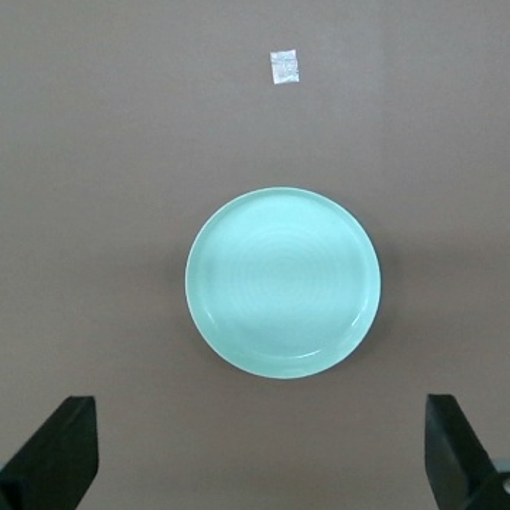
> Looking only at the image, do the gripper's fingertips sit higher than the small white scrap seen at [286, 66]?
no
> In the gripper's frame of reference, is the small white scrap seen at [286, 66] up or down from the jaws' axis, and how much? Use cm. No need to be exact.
up by 15 centimetres
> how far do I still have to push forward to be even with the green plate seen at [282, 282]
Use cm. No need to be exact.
approx. 37 centimetres
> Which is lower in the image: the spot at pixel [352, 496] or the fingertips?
the spot at pixel [352, 496]
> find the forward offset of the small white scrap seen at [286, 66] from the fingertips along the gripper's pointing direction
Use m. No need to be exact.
approx. 0.37 metres
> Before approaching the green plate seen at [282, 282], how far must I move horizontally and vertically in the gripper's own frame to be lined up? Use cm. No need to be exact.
left by 1 centimetre, down by 5 centimetres
